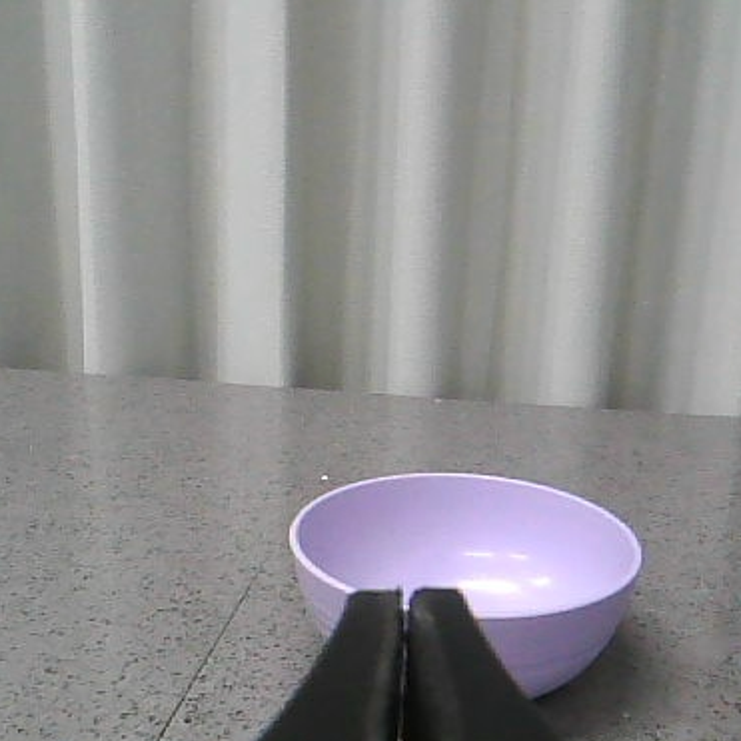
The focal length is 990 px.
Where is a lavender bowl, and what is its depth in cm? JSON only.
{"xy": [544, 566], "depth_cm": 41.9}
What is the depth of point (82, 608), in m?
0.432
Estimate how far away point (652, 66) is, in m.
0.727
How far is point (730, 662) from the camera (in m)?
0.408
